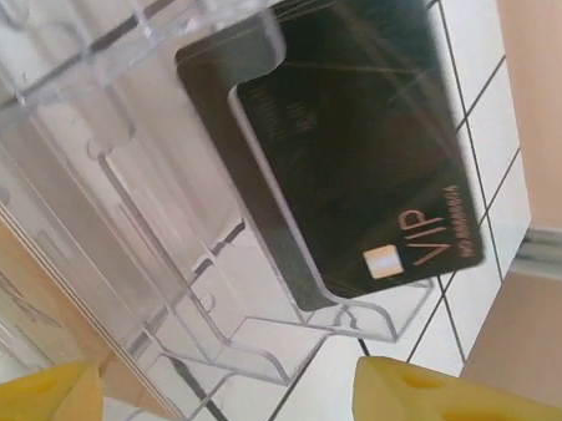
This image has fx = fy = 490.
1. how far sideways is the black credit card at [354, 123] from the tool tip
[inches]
Right: 1 in.
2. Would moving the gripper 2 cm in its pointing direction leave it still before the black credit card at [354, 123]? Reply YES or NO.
YES.
